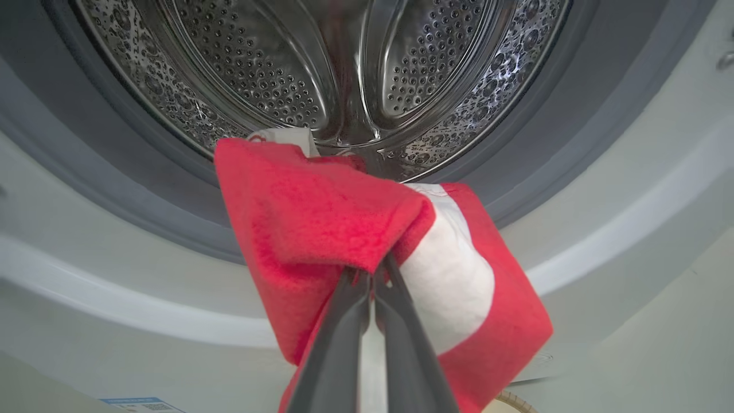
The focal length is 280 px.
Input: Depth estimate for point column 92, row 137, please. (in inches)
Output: Its depth is about 5.5 in.
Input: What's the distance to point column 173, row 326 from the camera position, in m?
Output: I'd estimate 0.206 m.
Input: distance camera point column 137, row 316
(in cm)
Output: Maybe 19.5 cm.
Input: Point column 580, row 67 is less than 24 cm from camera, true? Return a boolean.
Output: true
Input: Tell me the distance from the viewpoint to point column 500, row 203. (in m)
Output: Approximately 0.184 m.
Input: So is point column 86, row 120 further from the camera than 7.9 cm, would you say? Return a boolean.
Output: true
